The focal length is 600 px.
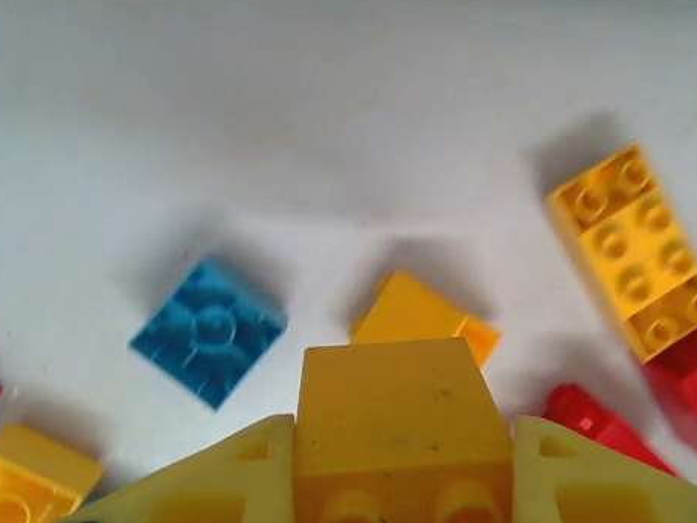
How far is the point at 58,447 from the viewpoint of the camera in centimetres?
19.3

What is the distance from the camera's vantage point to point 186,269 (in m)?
0.195

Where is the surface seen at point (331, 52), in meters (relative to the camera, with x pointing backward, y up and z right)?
(-0.188, 0.066, -0.005)

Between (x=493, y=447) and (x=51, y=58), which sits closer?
(x=493, y=447)

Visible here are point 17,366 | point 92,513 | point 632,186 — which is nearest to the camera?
point 92,513

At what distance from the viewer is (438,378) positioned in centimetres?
9.5

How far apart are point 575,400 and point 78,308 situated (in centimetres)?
16.0

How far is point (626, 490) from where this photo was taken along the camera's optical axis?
0.069m

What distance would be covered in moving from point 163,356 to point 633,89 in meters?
0.172

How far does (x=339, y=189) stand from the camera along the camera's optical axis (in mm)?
194

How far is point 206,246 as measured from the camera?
0.637 feet

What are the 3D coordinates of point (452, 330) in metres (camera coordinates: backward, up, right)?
(-0.171, -0.020, 0.030)

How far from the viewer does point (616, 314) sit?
7.34 inches

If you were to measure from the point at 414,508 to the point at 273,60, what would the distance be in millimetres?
148

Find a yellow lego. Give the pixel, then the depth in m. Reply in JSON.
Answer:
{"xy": [395, 401], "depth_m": 0.090}

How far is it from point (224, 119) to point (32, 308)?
0.084 m

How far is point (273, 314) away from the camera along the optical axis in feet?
0.588

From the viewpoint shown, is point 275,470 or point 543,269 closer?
point 275,470
